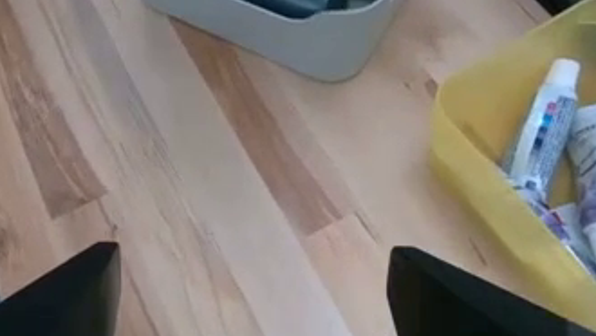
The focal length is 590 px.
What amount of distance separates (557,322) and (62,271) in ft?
0.227

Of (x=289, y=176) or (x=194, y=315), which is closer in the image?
(x=194, y=315)

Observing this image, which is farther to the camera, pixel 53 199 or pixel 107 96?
pixel 107 96

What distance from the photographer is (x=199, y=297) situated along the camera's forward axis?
0.340 metres

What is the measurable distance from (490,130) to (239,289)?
7.15 inches

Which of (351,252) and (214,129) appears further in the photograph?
(214,129)

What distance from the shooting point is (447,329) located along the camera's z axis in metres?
0.089

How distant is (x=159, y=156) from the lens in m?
0.379

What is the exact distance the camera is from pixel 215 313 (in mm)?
337

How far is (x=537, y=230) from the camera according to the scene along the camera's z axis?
12.00 inches

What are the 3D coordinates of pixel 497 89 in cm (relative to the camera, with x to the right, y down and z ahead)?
(11.4, -4.6, 36.6)

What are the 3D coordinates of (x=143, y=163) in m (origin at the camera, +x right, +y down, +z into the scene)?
(-0.102, -0.003, 0.376)

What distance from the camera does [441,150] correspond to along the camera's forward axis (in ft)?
1.140

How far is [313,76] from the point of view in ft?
1.318

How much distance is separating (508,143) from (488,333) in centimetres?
32.2

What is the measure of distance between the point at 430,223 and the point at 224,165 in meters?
0.130

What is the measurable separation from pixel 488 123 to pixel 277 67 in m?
0.139

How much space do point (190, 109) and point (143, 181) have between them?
6.0 centimetres

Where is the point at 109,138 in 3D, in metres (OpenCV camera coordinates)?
(-0.128, -0.020, 0.383)

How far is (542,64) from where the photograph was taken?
37.5 cm

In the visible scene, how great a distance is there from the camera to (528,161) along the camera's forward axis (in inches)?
14.34
